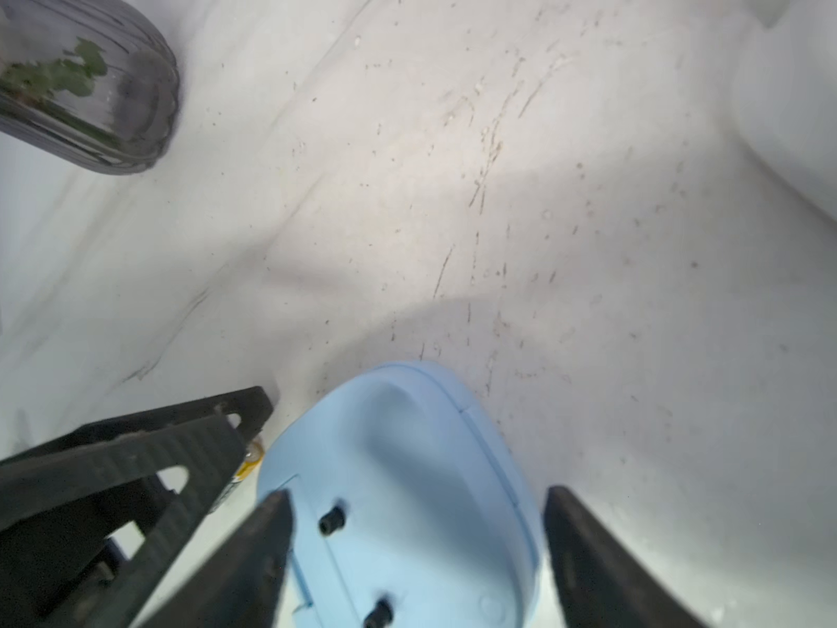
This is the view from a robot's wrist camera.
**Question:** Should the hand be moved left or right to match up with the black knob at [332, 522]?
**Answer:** Left.

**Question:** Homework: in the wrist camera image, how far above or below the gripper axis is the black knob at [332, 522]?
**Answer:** Down by 2.4 centimeters.

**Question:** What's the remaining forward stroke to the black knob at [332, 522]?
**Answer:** Approximately 1.2 centimeters.

